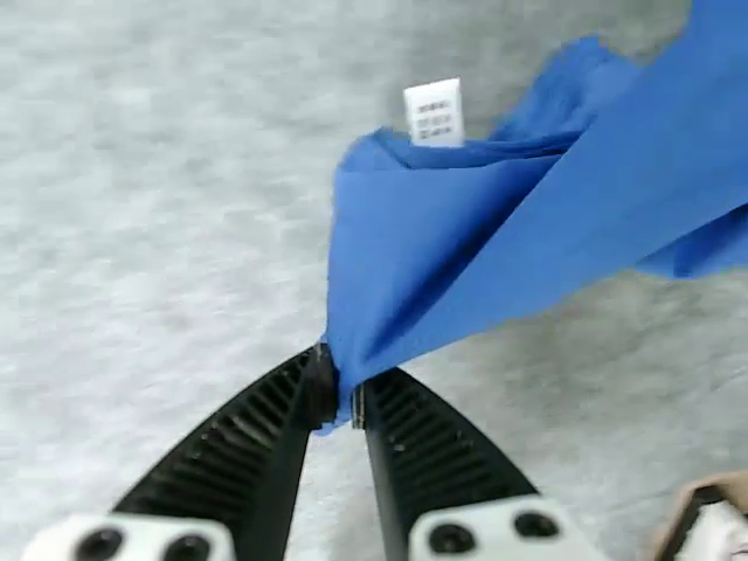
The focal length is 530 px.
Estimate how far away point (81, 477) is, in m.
0.276
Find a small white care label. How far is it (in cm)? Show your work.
Location: (433, 112)
Endpoints: (406, 116), (462, 112)
Apparent size = sqrt((462 - 406)^2 + (116 - 112)^2) = 56 px
Actual size ≈ 2.2 cm
Depth = focal length * actual size / apparent size = 530 * 2.2 / 56 = 20.8 cm
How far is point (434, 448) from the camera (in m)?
0.095
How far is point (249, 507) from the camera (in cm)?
8.2
